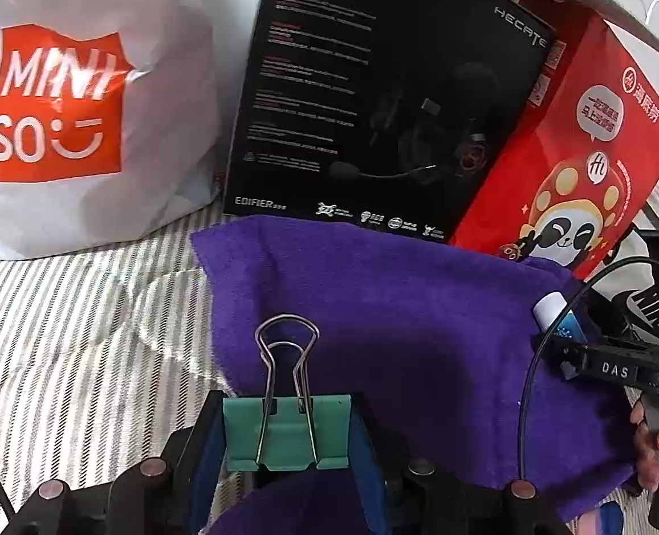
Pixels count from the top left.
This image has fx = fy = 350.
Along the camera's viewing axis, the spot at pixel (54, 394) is 13.2 centimeters out.
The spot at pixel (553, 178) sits 26.0 centimeters from the camera.
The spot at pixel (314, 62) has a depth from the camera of 19.6 centimeters.
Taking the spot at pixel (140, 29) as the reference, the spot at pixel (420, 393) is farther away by 9.8 centimeters.
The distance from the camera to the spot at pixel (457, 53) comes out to 19.8 centimeters.
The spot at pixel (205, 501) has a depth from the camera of 6.8 centimeters.
